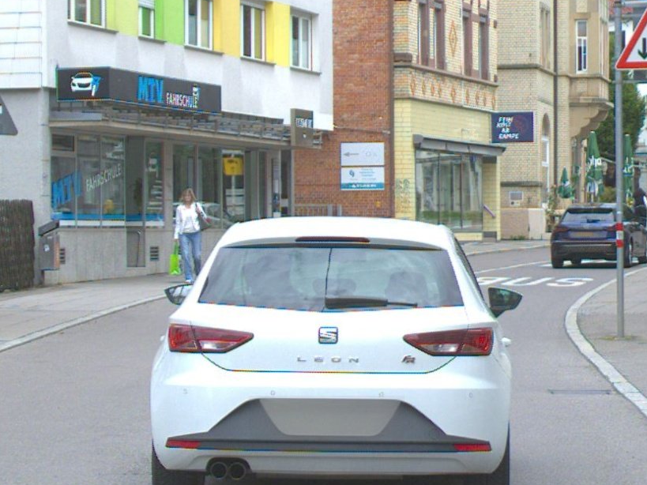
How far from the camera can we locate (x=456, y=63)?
74127mm

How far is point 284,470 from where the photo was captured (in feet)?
39.6

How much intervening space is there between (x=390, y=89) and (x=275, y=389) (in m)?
60.5

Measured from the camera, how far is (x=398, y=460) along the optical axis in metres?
12.0

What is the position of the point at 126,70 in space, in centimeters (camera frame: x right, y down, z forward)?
(-348, -301, 4792)

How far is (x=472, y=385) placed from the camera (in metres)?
12.1

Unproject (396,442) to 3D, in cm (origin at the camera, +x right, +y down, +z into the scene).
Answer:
(33, 89, 1206)

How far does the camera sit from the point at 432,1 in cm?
7216

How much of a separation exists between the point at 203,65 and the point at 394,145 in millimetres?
18361

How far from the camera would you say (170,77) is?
4956cm

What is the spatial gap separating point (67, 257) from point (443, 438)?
3546cm

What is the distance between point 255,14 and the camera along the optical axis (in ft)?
190

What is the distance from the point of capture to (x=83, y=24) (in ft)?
158

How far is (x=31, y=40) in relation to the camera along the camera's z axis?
47.7 meters

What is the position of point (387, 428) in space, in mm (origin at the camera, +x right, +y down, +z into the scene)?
(287, 831, 12171)
